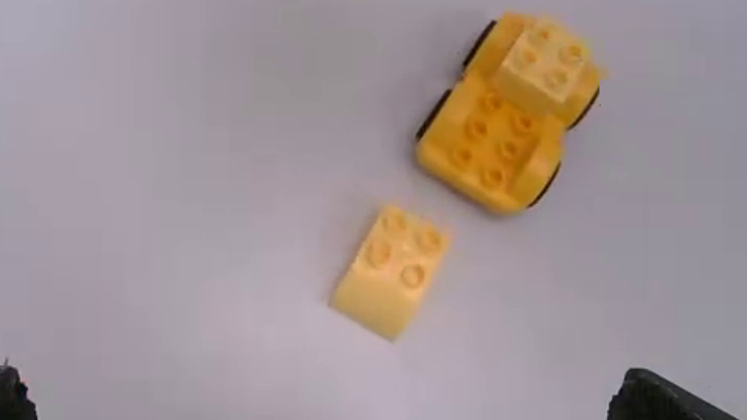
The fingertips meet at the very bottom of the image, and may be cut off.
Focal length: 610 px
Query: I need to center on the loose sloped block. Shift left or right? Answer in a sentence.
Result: With respect to the fingers, the loose sloped block is located on the right.
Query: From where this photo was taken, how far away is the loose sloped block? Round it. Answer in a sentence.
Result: The camera sees the loose sloped block at a depth of 24 centimetres.
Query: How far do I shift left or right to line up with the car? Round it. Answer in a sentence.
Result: The off-center distance of the car from the gripper centerline is 9 centimetres to the right.
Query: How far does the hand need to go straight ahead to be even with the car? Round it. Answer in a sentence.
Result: Along the tool axis, the car sits beyond the tool tip by 19 centimetres.
